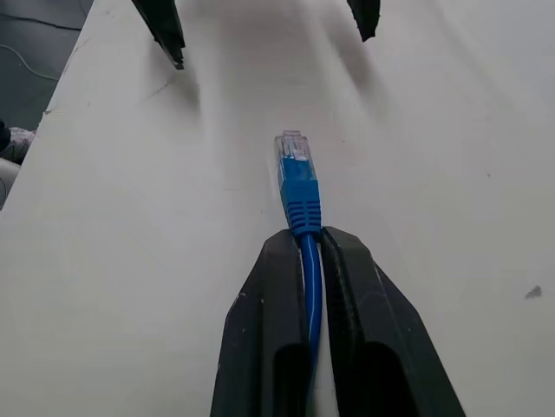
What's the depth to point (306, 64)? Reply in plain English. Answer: Depth: 15.7cm.
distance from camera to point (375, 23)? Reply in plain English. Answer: Point (375, 23) sits about 12.9cm away.
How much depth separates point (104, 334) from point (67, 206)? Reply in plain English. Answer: 2.1cm behind.
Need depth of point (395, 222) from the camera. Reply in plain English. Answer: I'd say 11.4cm.
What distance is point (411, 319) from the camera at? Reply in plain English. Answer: That's 6.5cm.
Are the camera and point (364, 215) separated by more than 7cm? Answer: Yes.
